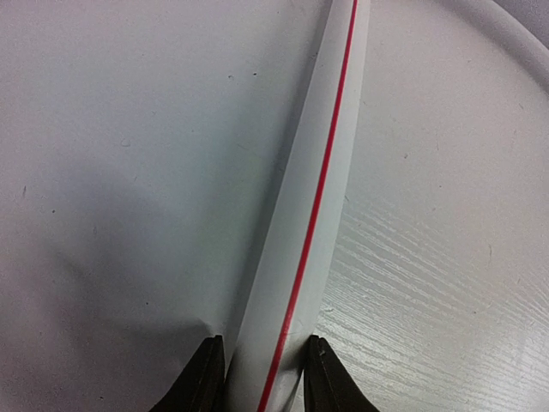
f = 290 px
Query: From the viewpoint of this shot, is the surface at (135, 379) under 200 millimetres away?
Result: Yes.
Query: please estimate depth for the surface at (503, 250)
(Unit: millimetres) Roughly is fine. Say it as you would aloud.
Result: One hundred sixteen millimetres.
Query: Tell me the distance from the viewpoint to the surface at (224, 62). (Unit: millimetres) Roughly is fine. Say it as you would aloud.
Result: One hundred twenty-nine millimetres.
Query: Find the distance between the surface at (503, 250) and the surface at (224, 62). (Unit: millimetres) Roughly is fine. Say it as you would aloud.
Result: One hundred seventy-one millimetres.
